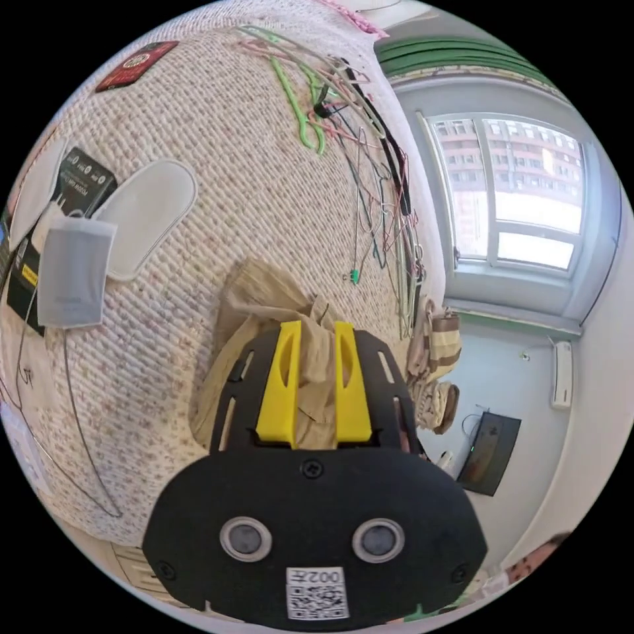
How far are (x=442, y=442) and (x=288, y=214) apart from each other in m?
2.62

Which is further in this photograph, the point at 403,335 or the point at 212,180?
the point at 403,335

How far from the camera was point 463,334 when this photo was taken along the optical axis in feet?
7.49

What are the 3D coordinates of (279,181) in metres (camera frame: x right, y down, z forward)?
(-0.062, -0.214, 0.229)

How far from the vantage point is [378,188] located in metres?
0.42

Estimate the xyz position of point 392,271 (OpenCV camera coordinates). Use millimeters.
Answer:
(235, -169, 562)

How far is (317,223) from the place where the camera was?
0.989 ft

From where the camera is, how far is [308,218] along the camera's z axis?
28.5 centimetres

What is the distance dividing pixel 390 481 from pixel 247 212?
28.2 cm

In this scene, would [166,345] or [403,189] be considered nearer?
[166,345]

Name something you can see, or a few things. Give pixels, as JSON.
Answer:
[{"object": "dark box", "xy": [66, 198]}]

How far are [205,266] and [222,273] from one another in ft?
0.08

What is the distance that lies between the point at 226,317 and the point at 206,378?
3.21 inches

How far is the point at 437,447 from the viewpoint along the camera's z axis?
1669 millimetres

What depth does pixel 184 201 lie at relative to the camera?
145 mm

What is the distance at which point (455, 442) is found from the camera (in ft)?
5.20

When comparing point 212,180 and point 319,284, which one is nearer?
point 212,180

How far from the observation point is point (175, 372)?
0.573ft
